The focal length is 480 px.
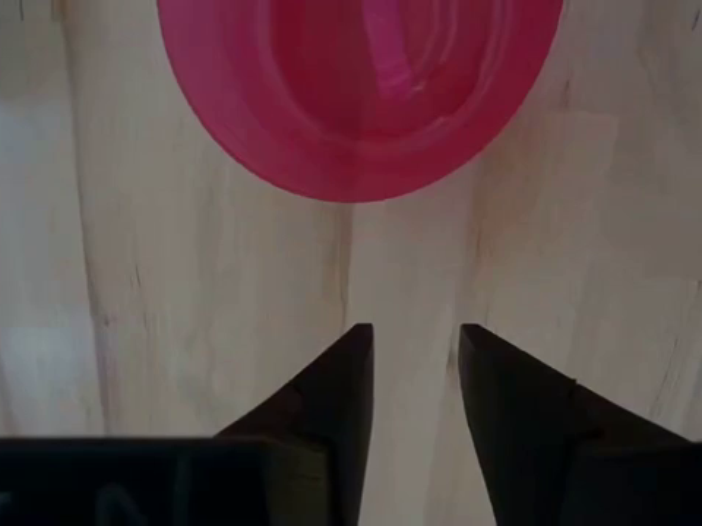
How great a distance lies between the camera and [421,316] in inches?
7.82

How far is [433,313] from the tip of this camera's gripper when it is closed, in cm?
9.0

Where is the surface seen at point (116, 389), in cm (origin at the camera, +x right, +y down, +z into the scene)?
(-12.6, 6.8, 26.0)

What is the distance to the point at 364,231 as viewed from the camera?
19.5 centimetres

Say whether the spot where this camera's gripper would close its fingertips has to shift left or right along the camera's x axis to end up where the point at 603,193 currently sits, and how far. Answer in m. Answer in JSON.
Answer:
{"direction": "right", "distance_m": 0.074}

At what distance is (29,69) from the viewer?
0.220 m

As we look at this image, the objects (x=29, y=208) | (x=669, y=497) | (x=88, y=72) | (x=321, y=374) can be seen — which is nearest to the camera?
(x=669, y=497)

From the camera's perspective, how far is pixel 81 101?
0.217 metres

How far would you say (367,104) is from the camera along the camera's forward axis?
0.177 meters

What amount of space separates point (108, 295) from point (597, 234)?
22.6 cm

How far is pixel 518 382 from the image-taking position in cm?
7.3

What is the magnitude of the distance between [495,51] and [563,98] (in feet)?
0.096

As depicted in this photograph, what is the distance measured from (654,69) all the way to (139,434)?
0.292 meters

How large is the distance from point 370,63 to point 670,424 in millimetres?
184

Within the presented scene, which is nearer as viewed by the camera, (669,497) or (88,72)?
(669,497)

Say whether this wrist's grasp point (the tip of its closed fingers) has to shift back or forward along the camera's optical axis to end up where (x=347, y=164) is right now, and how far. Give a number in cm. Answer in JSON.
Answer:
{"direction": "forward", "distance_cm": 6.9}

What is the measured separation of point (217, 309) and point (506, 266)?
133 mm

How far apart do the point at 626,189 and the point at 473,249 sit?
59mm

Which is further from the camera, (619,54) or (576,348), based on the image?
(576,348)

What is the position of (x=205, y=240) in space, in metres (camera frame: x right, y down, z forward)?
(-0.065, -0.010, 0.218)

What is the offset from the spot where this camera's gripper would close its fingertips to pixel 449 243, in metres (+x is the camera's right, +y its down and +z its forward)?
(0.023, -0.028, 0.078)

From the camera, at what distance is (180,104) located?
0.666ft

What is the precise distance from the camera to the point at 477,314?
0.628ft

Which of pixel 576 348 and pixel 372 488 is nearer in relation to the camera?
pixel 576 348

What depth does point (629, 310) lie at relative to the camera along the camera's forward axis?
0.174 meters

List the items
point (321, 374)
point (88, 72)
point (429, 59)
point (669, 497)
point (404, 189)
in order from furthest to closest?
point (88, 72), point (429, 59), point (404, 189), point (321, 374), point (669, 497)

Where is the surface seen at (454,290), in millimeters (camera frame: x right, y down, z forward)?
(42, 11, 192)
